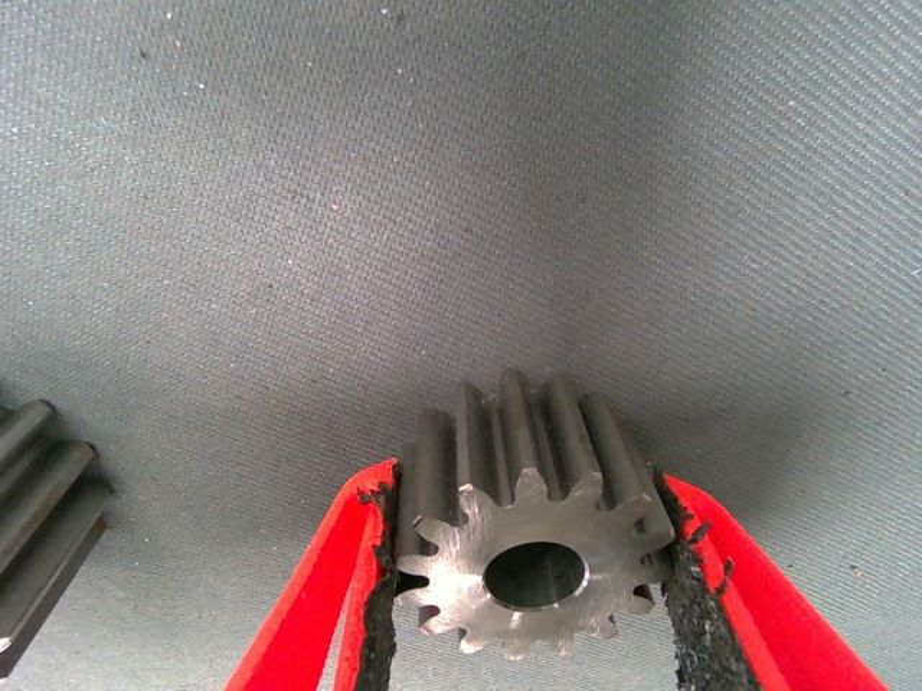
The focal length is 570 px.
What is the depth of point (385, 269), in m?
0.08
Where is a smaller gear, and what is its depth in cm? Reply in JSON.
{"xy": [526, 540], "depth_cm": 7.6}
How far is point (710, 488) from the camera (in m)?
0.11
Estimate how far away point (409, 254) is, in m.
0.08
